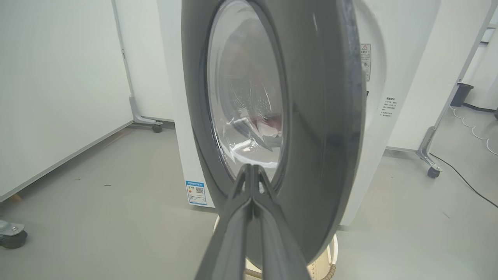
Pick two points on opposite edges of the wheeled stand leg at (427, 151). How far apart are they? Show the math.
True size ~ 21.3 cm
Endpoints: (425, 135), (431, 177)
Apparent size = sqrt((431 - 425)**2 + (177 - 135)**2) = 42 px
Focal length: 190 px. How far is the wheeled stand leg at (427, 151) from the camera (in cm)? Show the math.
Distance = focal length * true size / apparent size = 190 * 21.3 / 42 = 96.4 cm
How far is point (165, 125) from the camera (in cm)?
121.6
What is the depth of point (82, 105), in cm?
81.0
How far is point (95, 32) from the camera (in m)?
0.807
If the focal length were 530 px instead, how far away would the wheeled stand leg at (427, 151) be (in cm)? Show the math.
Distance = focal length * true size / apparent size = 530 * 21.3 / 42 = 268.8 cm
